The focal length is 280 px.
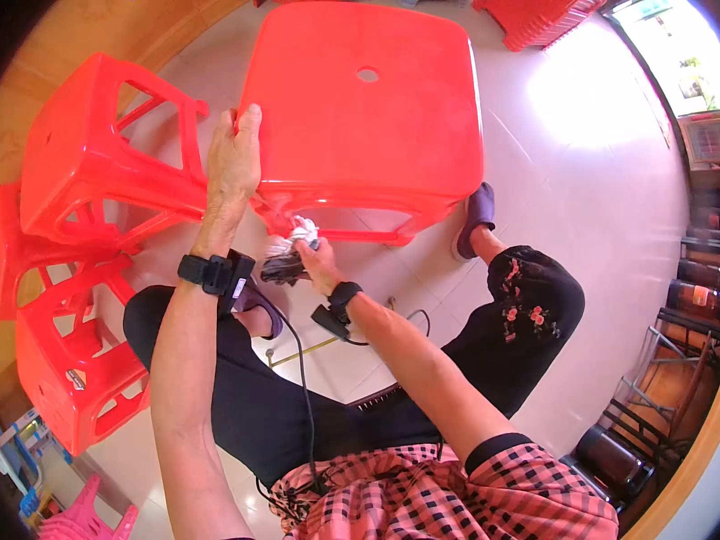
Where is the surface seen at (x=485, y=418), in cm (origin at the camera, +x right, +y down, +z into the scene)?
(12.1, 14.3, 22.1)

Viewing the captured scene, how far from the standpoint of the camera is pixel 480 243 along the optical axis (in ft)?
2.086

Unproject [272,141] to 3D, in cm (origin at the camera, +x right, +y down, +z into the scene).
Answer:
(-9.1, -13.4, 25.7)

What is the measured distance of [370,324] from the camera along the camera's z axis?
0.385m

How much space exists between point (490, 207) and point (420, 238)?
224mm

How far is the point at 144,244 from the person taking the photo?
0.627 meters

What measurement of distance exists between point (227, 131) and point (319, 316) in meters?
0.309

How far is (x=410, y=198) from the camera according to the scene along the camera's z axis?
1.063 feet

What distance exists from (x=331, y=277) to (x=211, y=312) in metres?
0.235

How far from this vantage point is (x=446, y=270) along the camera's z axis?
0.757 metres

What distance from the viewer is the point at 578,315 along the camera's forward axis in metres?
0.320

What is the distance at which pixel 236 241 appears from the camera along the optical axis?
2.130ft

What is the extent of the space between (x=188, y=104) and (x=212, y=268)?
583 millimetres

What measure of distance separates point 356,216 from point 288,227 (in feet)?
0.790

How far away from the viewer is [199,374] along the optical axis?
0.205 m

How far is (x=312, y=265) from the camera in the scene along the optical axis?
1.524ft

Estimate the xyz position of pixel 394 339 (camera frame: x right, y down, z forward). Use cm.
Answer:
(4.4, 9.0, 34.9)
